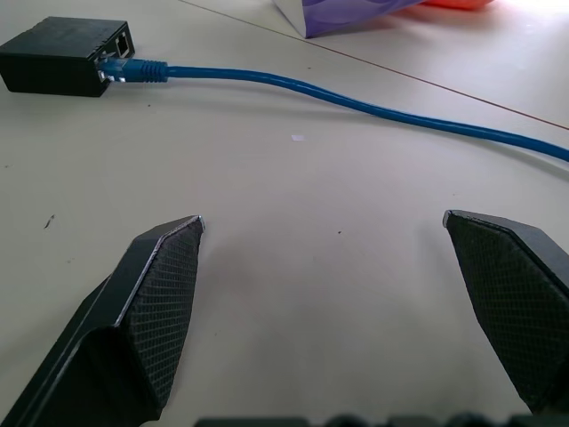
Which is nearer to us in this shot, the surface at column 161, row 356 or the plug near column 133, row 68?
The surface at column 161, row 356
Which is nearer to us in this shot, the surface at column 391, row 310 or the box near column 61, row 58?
The surface at column 391, row 310
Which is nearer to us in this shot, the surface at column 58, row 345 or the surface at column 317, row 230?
The surface at column 58, row 345
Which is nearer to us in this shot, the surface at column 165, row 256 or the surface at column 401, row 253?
The surface at column 165, row 256
